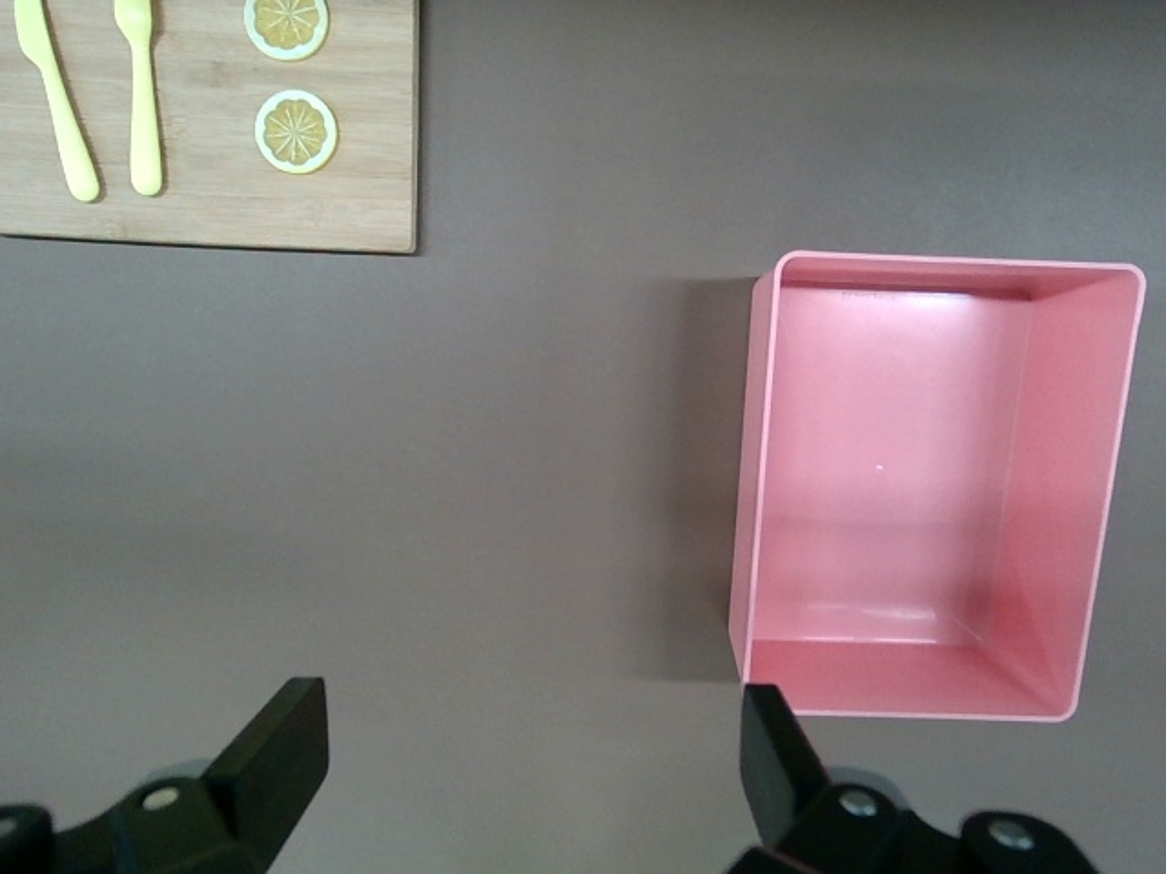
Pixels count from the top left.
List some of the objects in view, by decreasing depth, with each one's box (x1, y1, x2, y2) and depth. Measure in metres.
pink plastic bin: [731, 251, 1144, 721], 0.562 m
lemon slice: [255, 89, 339, 175], 0.509 m
yellow knife: [15, 0, 100, 202], 0.504 m
wooden board: [0, 0, 417, 253], 0.502 m

